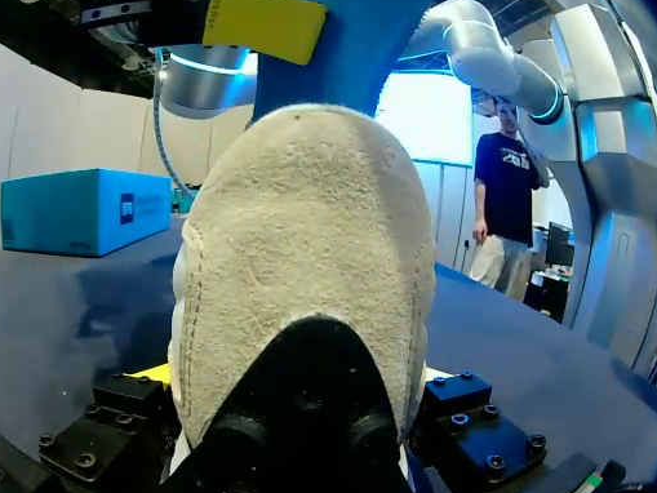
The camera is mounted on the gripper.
Input: Is the spot at pixel (x=121, y=165) or the spot at pixel (x=491, y=359) the nearer one?
[A] the spot at pixel (x=121, y=165) [B] the spot at pixel (x=491, y=359)
Output: [B] the spot at pixel (x=491, y=359)
Input: Compute the norm of the vector from the spot at pixel (x=462, y=238) to the spot at pixel (x=120, y=303).
[A] 144.0 cm [B] 256.0 cm
Output: [B] 256.0 cm
Input: Which of the spot at pixel (x=462, y=238) and the spot at pixel (x=443, y=302) is at the front, depth-wise?
[A] the spot at pixel (x=443, y=302) [B] the spot at pixel (x=462, y=238)
Output: [A] the spot at pixel (x=443, y=302)
Input: Give me the difference in range between the spot at pixel (x=120, y=303) and the spot at pixel (x=420, y=371), the first being farther.
[A] 13.0 cm [B] 4.2 cm [C] 23.1 cm [D] 7.4 cm
Output: [A] 13.0 cm
